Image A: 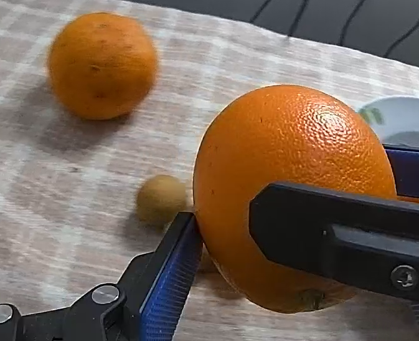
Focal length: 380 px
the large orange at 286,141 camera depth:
10 centimetres
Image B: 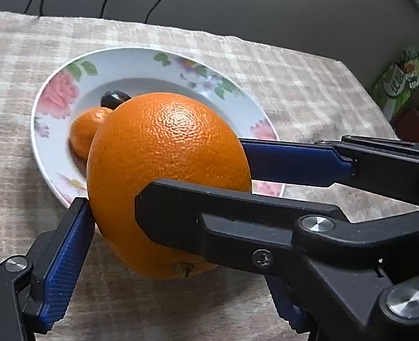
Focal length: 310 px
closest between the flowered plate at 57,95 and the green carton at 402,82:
The flowered plate
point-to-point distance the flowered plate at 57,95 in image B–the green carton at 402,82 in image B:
86 centimetres
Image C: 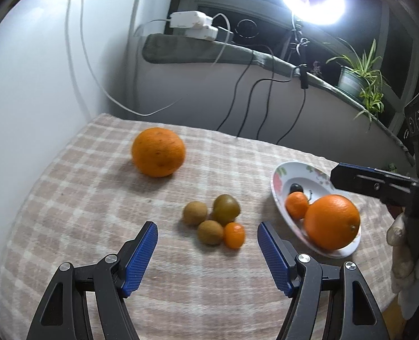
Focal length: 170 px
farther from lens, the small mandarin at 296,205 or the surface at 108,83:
The surface at 108,83
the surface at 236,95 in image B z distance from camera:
26 centimetres
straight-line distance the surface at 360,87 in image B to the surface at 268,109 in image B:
24 centimetres
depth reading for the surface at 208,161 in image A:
11 centimetres
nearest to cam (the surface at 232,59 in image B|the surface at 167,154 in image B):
The surface at 167,154 in image B
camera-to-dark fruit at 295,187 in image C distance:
24 centimetres
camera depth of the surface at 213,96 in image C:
44 centimetres
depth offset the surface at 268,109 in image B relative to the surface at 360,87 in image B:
-14 centimetres
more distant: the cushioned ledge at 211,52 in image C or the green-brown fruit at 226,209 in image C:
The cushioned ledge
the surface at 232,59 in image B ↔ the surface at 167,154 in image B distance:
29 centimetres
